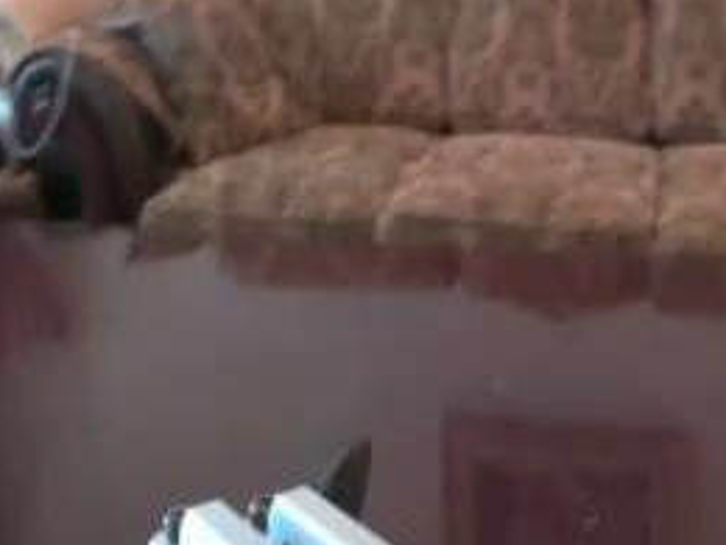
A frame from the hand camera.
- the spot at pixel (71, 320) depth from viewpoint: 54.0in
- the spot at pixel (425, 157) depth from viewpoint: 86.9in
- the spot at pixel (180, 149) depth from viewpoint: 85.9in
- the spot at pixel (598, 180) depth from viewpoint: 76.4in
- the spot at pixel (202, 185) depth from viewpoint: 82.2in
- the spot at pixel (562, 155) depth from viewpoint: 83.6in
